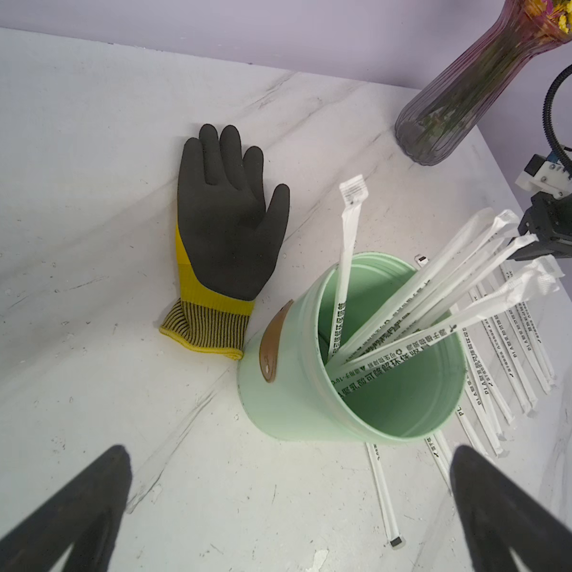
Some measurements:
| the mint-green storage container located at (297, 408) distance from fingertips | 10.9 centimeters |
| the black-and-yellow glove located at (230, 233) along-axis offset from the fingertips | 24.8 centimeters |
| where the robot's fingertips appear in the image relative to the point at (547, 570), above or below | above |
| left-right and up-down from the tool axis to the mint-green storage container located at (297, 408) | 0.2 centimeters right, 6.9 centimeters down |
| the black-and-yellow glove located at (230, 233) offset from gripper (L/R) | 6.4 centimeters left |
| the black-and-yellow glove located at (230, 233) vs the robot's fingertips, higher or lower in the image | higher |
